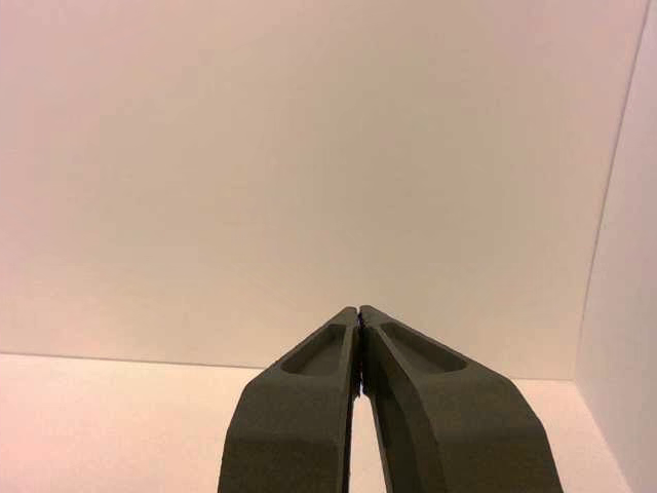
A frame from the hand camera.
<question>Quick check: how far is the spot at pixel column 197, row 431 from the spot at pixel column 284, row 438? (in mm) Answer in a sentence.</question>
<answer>Measured point to point, the spot at pixel column 197, row 431 and the spot at pixel column 284, row 438 are 586 mm apart.</answer>
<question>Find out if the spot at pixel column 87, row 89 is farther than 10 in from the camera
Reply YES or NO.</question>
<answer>YES</answer>
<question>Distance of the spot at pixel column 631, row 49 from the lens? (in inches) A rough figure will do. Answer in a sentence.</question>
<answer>Looking through the camera, the spot at pixel column 631, row 49 is about 19 in away.</answer>
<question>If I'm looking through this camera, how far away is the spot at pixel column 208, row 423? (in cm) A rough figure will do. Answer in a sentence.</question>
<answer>The spot at pixel column 208, row 423 is at a depth of 60 cm.</answer>
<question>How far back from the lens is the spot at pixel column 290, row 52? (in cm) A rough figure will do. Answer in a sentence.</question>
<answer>The z-distance from the camera to the spot at pixel column 290, row 52 is 51 cm.</answer>
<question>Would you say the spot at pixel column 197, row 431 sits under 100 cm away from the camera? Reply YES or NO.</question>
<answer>YES</answer>
